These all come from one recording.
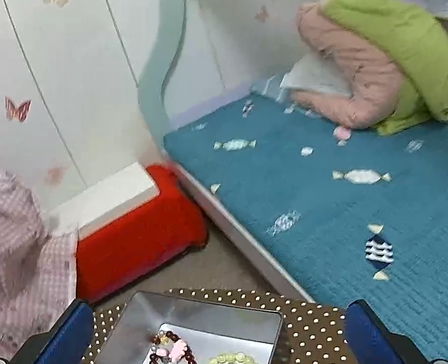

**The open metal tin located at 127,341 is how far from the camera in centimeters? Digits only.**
25.3

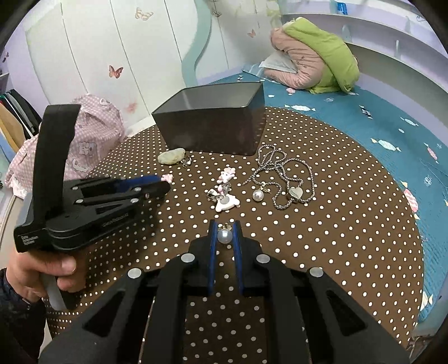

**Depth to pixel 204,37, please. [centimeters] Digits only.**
103.6

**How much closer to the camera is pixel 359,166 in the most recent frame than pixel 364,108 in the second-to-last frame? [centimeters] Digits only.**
82.5

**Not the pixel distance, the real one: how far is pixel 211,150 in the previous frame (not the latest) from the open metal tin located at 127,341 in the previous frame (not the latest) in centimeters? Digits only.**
100.4

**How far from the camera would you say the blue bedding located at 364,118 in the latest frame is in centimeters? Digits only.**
66.8

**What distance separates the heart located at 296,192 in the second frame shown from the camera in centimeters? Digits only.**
15.6

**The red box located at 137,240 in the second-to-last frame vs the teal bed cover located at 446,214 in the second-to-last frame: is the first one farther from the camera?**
yes

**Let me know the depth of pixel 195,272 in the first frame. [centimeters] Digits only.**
129.2

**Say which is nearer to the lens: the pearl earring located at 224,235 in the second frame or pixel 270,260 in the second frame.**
pixel 270,260 in the second frame

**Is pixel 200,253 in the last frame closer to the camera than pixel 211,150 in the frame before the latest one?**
yes

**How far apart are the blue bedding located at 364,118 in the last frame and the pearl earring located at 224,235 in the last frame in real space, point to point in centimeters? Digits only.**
102.3

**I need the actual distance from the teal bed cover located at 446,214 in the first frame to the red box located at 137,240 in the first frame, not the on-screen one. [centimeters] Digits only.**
108.1

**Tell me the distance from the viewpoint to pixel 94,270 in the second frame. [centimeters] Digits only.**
14.8

